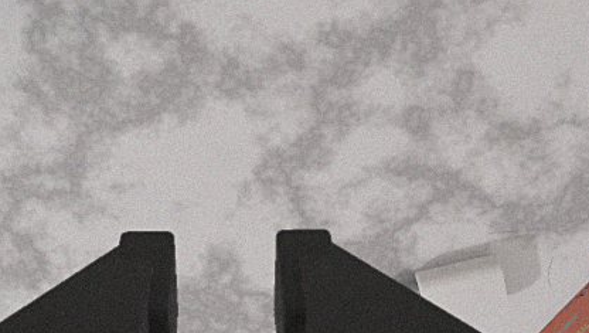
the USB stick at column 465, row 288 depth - 217 millimetres.
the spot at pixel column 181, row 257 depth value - 216 millimetres.
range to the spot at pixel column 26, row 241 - 210 millimetres.
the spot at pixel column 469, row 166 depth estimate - 208 millimetres.
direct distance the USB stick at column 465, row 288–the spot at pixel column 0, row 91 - 130 millimetres.
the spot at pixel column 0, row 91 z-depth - 190 millimetres.
